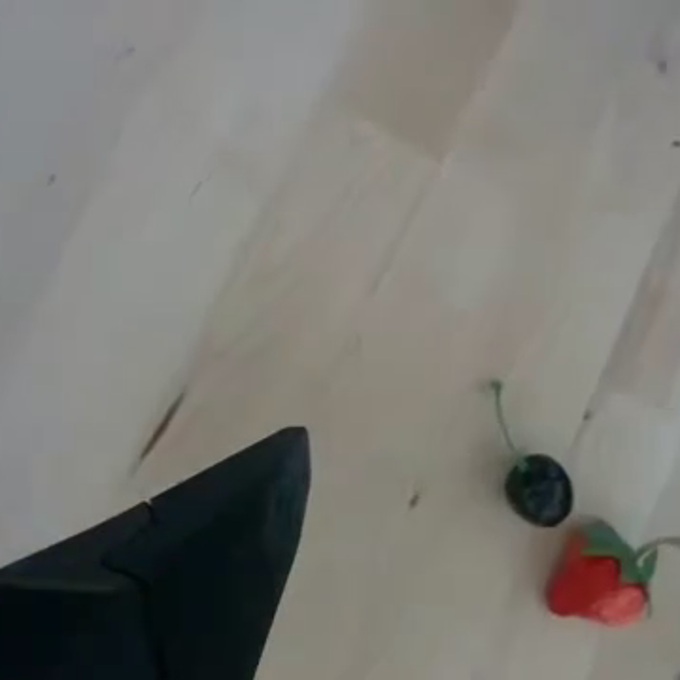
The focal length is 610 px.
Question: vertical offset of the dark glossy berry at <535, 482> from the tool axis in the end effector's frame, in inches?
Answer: It's 2.3 in down.

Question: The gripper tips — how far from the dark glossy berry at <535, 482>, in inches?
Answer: I'd put it at 4.2 in.

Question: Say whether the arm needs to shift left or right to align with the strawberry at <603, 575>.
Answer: Right, that's it.

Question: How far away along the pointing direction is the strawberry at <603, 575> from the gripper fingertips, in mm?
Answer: 75 mm or so.

